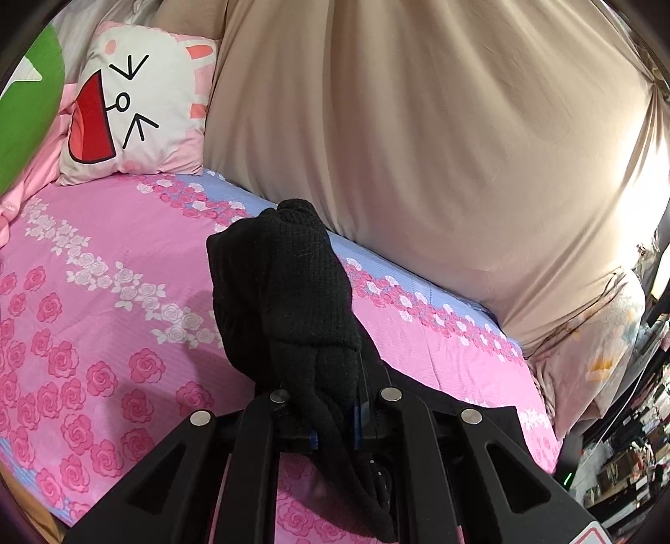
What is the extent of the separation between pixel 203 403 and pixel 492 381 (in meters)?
0.591

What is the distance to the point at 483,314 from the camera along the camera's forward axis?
77.3cm

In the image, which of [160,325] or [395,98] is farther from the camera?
[395,98]

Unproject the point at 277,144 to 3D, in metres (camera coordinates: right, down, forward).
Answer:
(-0.130, -0.308, 0.510)

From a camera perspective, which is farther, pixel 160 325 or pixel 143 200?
pixel 143 200

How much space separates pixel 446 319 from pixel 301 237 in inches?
24.34

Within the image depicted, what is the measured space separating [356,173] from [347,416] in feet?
1.701

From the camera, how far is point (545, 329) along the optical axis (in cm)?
69.6

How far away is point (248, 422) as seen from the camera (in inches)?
2.53

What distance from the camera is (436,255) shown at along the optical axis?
60.2 centimetres

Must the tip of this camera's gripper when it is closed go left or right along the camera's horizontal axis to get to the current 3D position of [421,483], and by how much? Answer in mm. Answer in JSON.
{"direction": "right", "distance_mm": 19}

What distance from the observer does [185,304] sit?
0.869 feet

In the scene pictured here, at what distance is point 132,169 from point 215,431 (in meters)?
0.567

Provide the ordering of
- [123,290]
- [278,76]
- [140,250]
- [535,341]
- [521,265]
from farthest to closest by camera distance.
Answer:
[535,341], [521,265], [278,76], [140,250], [123,290]

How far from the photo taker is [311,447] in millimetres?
67

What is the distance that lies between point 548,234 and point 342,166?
565 mm

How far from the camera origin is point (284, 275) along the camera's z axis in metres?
0.083

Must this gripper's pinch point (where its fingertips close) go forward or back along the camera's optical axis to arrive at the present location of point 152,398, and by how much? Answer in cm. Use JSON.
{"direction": "forward", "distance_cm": 3.4}

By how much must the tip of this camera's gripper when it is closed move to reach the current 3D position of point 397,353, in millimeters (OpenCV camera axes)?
(104, 86, 282)

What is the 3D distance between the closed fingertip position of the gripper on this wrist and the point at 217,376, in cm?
15.8

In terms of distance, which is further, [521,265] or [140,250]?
[521,265]

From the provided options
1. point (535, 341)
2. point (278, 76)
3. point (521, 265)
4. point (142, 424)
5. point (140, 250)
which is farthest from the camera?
point (535, 341)

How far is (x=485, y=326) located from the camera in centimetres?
70.9

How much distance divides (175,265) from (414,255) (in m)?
0.526

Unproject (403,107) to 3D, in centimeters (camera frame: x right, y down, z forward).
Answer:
(12.9, -32.8, 39.4)

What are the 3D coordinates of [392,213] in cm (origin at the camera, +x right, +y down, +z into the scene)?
(12.8, -15.1, 55.3)

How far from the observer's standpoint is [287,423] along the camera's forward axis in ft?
0.234
